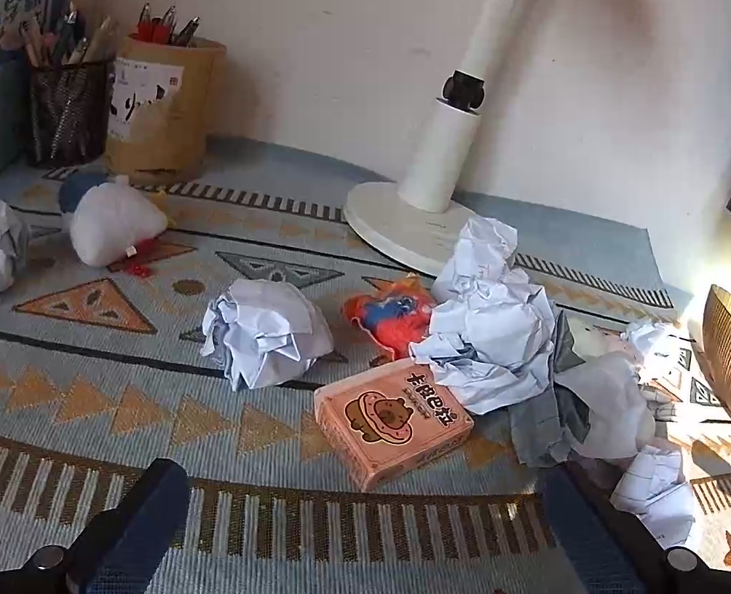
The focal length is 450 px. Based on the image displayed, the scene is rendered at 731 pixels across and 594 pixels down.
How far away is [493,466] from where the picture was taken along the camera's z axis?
0.665 feet

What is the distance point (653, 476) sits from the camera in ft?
0.579

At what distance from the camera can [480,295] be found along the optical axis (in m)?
0.182

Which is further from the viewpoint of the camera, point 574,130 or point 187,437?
point 574,130

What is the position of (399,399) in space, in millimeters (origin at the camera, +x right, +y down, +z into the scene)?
(15, 44, 189)

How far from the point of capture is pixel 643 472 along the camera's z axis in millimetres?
177

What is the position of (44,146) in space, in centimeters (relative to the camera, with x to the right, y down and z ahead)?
(-29.3, -14.6, 31.8)

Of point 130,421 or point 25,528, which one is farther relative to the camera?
point 130,421

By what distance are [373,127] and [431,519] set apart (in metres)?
0.381

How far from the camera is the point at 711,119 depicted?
43.5 cm

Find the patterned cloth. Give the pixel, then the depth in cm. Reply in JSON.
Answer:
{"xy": [1, 402], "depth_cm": 14.3}

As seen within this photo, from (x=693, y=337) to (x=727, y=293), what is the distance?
0.072m

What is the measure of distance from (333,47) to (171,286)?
0.288 meters

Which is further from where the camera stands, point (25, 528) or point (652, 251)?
point (652, 251)

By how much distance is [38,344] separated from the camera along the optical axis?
0.176 metres

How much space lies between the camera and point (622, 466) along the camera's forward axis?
0.627 feet

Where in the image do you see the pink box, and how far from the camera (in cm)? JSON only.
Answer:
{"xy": [392, 431], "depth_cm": 17.6}

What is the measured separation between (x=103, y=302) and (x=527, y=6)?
1.501ft

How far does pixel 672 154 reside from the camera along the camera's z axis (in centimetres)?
46.8
